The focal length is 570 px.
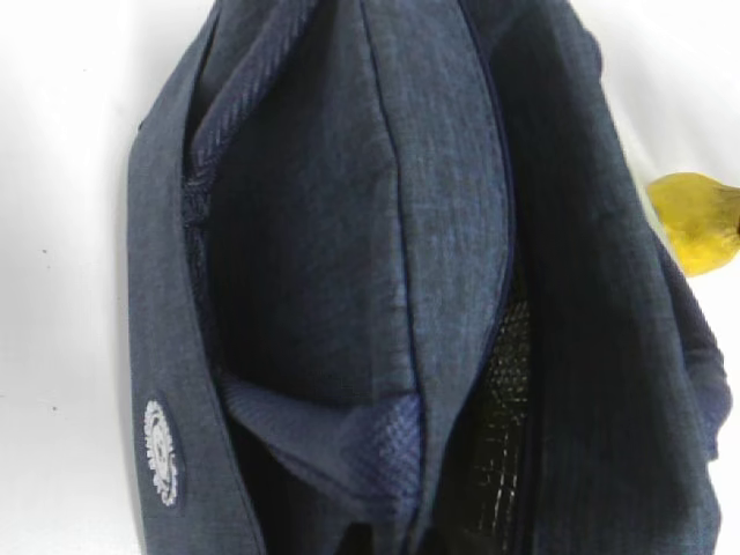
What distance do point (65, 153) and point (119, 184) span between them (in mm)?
31

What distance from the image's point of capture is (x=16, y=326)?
273 mm

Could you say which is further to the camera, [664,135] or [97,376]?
[664,135]

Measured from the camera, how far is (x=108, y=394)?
0.279 m

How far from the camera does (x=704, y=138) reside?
0.467m

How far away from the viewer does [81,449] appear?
270 millimetres

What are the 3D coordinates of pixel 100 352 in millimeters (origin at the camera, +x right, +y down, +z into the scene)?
(-133, 46, 282)

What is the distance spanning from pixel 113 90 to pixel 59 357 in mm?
146

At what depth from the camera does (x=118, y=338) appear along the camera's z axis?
287 mm

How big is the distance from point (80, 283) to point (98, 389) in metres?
0.053

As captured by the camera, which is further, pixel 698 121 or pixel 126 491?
pixel 698 121

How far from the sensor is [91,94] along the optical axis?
1.026 ft

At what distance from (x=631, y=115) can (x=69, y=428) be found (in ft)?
1.421

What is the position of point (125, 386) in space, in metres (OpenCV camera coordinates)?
(-0.121, 0.063, 0.283)

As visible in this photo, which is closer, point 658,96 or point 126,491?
point 126,491

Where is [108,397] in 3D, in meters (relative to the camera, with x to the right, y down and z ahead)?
(-0.127, 0.067, 0.279)

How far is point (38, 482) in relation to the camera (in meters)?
0.260

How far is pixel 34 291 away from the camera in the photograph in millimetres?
279

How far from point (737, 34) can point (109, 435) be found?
588mm

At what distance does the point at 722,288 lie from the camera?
16.67 inches

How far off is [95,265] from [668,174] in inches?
16.02
